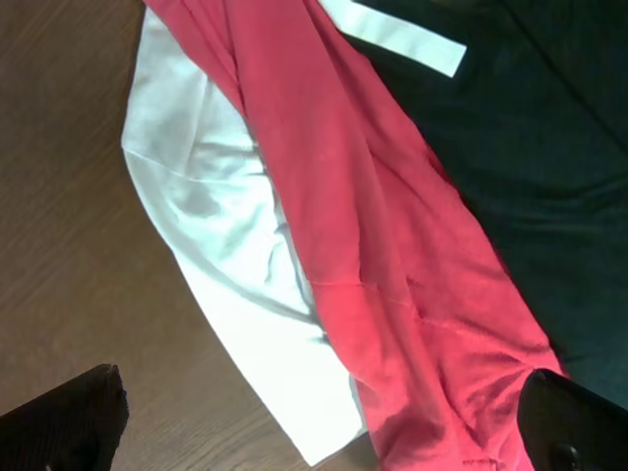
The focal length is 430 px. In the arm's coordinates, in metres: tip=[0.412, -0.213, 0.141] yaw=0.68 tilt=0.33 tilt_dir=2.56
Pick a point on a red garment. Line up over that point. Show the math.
Red garment: at (364, 236)
Going straight down, the gripper lands at: (348, 272)
Error right in the image ≈ 0.008 m
Error up in the image ≈ 0.019 m
Image right, in the arm's axes = (cos(yaw), sin(yaw)) = (cos(0.68), sin(0.68)) = (0.778, 0.629)
Image up, in the arm's axes = (-sin(yaw), cos(yaw)) = (-0.629, 0.778)
Move = error right · image right + error up · image up = 0.008 · (0.778, 0.629) + 0.019 · (-0.629, 0.778) = (-0.006, 0.020) m
Target = tip + move = (0.412, -0.213) + (-0.006, 0.020) = (0.406, -0.193) m
Length of the move = √((-0.006)² + 0.020²) = 0.021 m
Lined up before moving (within 0.02 m)? 0.021 ≥ 0.02, so no
